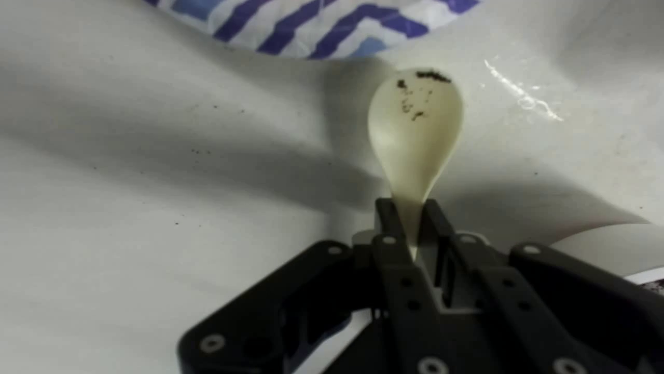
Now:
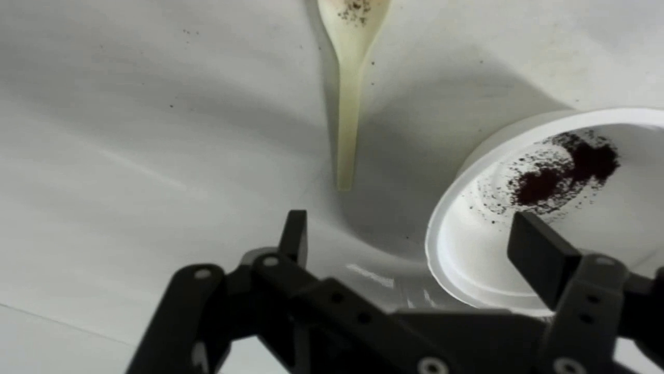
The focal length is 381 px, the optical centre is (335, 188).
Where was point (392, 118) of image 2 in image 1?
hidden
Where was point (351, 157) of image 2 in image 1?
hidden
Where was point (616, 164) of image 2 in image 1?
out of view
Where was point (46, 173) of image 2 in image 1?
[32, 290]
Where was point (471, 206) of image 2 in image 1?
hidden
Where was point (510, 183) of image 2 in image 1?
hidden
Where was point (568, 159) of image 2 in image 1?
hidden
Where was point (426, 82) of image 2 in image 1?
[471, 194]
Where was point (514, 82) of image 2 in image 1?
[571, 192]
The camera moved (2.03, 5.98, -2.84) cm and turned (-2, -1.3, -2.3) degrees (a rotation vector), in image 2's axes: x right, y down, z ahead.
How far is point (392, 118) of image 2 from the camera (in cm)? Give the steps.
Match in image 1: hidden, so can't triangulate
Depth ≈ 23.4 cm
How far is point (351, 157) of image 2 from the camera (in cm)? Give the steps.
Match in image 1: hidden, so can't triangulate
Depth ≈ 25.2 cm
